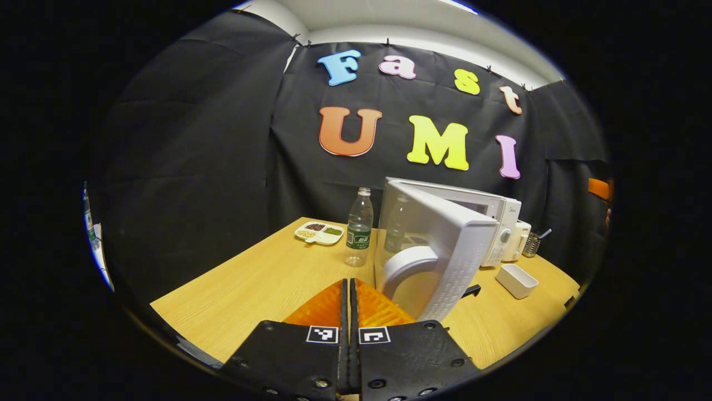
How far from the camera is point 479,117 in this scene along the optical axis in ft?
2.410

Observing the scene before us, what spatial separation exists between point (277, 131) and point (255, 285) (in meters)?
0.782

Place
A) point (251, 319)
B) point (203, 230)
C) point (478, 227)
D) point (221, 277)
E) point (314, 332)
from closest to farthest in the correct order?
1. point (314, 332)
2. point (478, 227)
3. point (251, 319)
4. point (221, 277)
5. point (203, 230)

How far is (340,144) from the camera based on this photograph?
792 mm

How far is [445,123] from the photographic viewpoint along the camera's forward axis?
0.772m

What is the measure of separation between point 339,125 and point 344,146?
0.429 feet

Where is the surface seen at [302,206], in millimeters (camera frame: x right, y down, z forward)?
(-247, 21, 848)

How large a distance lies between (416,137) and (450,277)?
2.769 ft

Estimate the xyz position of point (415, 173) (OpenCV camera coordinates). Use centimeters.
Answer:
(30.2, -15.9, 81.1)

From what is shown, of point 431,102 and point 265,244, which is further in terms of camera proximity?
point 431,102

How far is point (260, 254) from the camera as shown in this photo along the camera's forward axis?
1.276ft

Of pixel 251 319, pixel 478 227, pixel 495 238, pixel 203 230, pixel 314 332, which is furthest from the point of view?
pixel 203 230

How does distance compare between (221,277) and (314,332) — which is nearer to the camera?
(314,332)

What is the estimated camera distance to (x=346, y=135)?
79.0cm

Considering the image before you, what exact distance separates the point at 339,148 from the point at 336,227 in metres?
0.423

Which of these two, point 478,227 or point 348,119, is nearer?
point 478,227

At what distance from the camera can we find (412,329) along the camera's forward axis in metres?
0.062

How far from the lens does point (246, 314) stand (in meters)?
0.191

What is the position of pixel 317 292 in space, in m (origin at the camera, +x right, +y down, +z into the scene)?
(-0.069, 0.195, 0.297)

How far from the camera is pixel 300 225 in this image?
0.628 m

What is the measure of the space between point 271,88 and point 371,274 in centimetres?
99.4

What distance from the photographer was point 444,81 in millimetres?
717

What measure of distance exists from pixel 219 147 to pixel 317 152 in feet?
1.465
